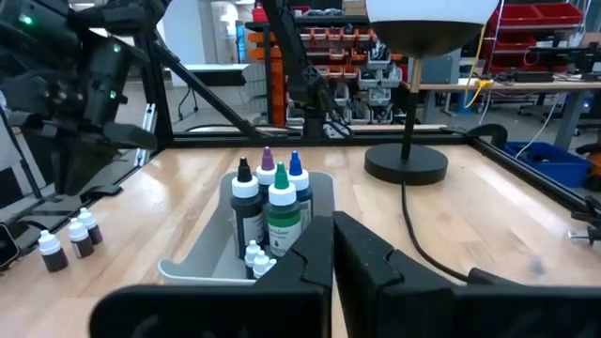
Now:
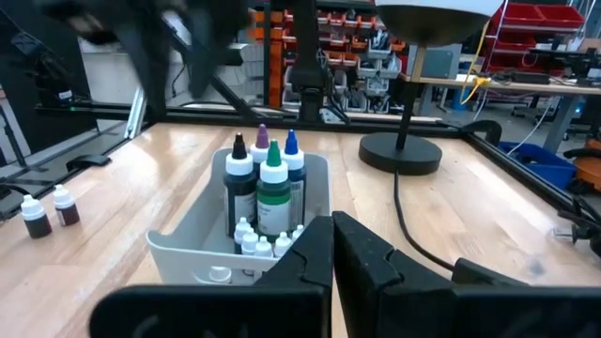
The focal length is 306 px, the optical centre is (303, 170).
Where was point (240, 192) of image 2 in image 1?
[248, 214]
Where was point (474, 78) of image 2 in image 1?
[476, 81]
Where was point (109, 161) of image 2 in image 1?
[120, 190]
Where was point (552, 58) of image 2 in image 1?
[554, 55]
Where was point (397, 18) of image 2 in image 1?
[391, 32]
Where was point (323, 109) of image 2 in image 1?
[326, 124]
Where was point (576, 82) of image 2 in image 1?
[580, 77]
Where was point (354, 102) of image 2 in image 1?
[358, 113]
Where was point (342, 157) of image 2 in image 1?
[348, 171]
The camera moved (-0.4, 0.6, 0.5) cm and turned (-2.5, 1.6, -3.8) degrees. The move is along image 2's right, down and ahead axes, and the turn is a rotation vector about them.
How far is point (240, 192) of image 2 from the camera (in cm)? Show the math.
Same point in image 1: (248, 214)
Lens distortion: small
With the camera's turn undone = (248, 214) rotated by (2.5, -1.6, 3.8) degrees = (237, 197)
Disparity in y = 197 - 192 = 5 px, too small to triangulate
Depth by eye ~ 31.7 cm
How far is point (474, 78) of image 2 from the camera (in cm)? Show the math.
Same point in image 1: (476, 81)
Lens distortion: small
With the camera's turn undone = (476, 81) rotated by (2.5, -1.6, 3.8) degrees = (473, 79)
Disparity in x = 473 - 474 = -1 px, too small to triangulate
Depth by eye ~ 208.7 cm
